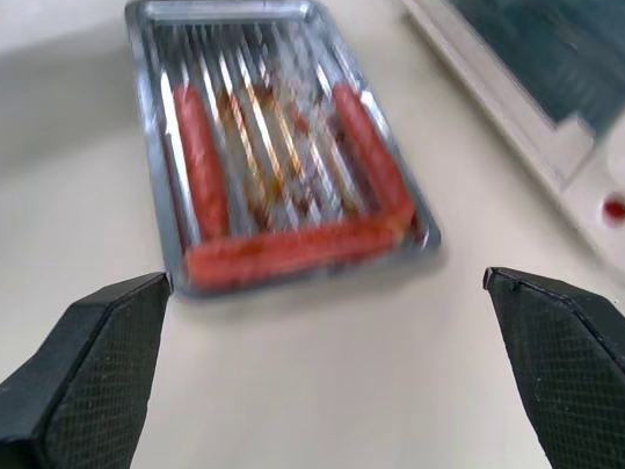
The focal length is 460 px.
Measured from the camera, the spot at 263,267 is 19.6 cm away.
The distance separating the spot at 533,302 and the spot at 539,230 is roughly 20.7 cm.
The distance separating the spot at 317,120 and the spot at 520,345 is roughly 21.4 cm.
The spot at 353,57 lies at a distance from the spot at 263,267 of about 18.9 cm.
Looking at the spot at 520,345 and the spot at 322,199, the camera sits closer to the spot at 520,345.
Of the spot at 533,302 and the spot at 353,57, the one sitting further away is the spot at 353,57.
In camera coordinates, the spot at 539,230 has a depth of 26.8 cm.
The range from the camera to the spot at 317,120 is 27.9 cm.
